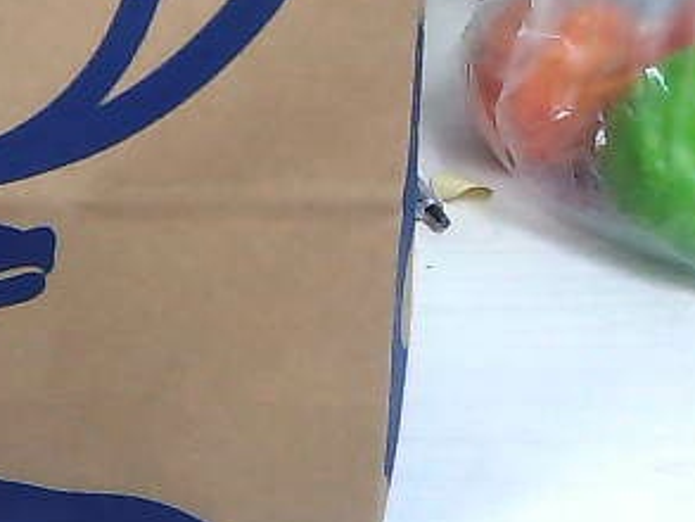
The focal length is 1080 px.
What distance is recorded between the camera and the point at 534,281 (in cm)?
42.4

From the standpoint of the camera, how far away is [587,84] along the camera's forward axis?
42.6cm

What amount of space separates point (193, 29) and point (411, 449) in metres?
0.18

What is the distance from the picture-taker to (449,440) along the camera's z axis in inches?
13.85

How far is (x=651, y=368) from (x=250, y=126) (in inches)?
8.37

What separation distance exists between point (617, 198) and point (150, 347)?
0.23 m

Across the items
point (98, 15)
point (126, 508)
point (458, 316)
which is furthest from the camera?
point (458, 316)

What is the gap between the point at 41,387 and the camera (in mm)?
264

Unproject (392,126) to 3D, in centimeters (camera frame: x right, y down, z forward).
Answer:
(1.0, -2.8, 22.9)

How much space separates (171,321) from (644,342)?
20.6cm

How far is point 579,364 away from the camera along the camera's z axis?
38.7cm

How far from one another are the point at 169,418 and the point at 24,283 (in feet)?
0.17

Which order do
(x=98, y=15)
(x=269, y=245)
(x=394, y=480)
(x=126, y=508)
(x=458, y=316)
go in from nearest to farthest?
(x=98, y=15) < (x=269, y=245) < (x=126, y=508) < (x=394, y=480) < (x=458, y=316)

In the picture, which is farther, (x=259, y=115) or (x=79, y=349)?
(x=79, y=349)

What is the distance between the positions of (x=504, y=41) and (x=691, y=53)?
0.238 feet

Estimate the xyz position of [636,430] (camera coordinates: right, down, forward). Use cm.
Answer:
(9.0, 5.3, 36.4)

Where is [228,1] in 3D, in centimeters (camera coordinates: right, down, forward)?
(-2.3, -5.2, 21.0)

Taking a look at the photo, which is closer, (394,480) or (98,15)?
(98,15)

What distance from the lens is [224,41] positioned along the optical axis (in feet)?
0.70

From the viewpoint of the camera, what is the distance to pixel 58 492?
0.28 meters

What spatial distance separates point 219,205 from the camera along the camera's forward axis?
0.24 metres

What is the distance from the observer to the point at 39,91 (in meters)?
0.22

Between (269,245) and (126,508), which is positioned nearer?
(269,245)
